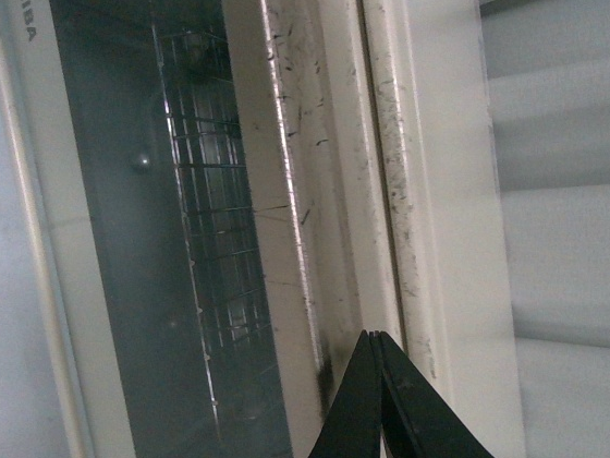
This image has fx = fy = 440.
nearer the camera? the spot at (411, 176) or the spot at (491, 16)
the spot at (411, 176)
What's the distance from my viewpoint to the spot at (421, 252)?
about 10.6 cm
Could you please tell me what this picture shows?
It is a tilted close-up of a pale, scuffed appliance with a dark glass panel, a wire rack visible behind the glass, and a dark pointed gripper part at the bottom edge.
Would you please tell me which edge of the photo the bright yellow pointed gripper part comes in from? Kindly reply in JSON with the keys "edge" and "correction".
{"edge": "bottom", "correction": "The pointed gripper part is black, not bright yellow."}
how far is it the spot at (553, 137) to the point located at (283, 194)
about 24.7 cm
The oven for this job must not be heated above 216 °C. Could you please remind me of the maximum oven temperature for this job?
The maximum oven temperature is 216 °C.
Distance from camera: which is greater, the spot at (429, 425) or the point located at (283, 194)?
the point located at (283, 194)
